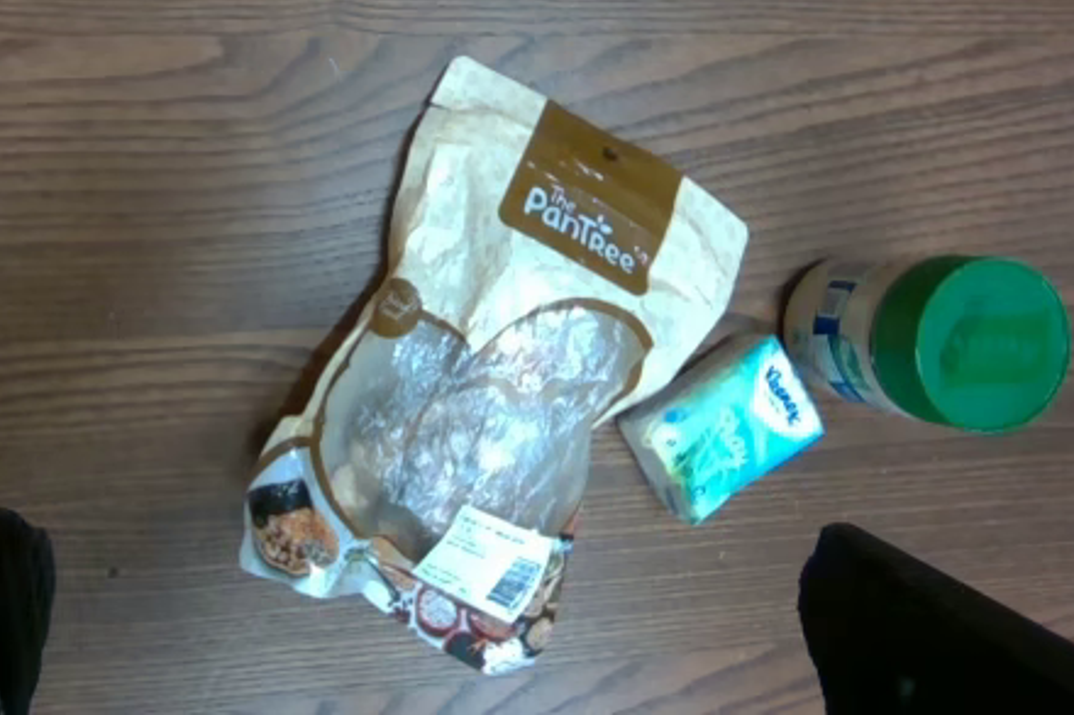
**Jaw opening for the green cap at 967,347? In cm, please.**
Just about 6.9 cm.

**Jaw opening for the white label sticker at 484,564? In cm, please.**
Just about 4.2 cm.

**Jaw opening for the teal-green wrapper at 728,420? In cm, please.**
Just about 5.2 cm.

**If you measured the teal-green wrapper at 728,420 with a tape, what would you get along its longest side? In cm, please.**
Probably 7.6 cm.

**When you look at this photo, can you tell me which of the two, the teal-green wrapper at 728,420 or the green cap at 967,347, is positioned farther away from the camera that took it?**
The farther one is the teal-green wrapper.

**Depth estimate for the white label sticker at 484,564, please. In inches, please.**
Maybe 12.0 in.

